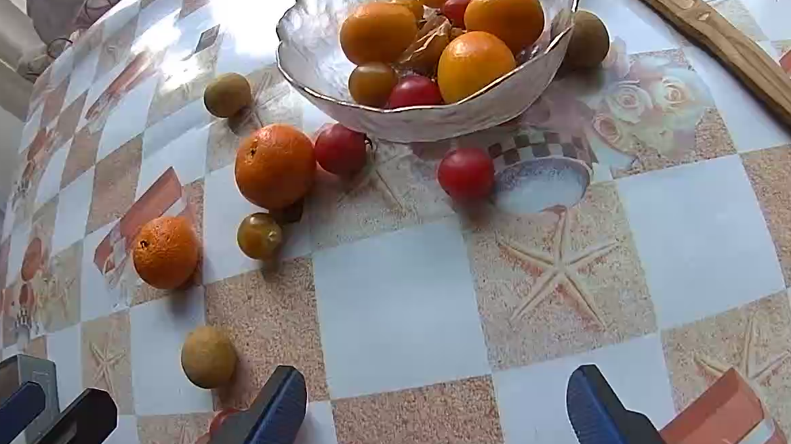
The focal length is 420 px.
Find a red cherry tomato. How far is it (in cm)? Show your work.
Pixel: (465, 172)
Opposite edges: (437, 174), (493, 174)
Size in the image = 493 - 437 = 56 px
Physical size ≈ 2.1 cm
Distance from the camera = focal length × physical size / size in the image = 420 × 2.1 / 56 = 15.8 cm
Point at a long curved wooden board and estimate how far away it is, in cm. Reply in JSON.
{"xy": [691, 17], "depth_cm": 15.5}
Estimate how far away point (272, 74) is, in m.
0.213
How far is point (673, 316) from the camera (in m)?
0.140
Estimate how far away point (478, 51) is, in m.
0.146
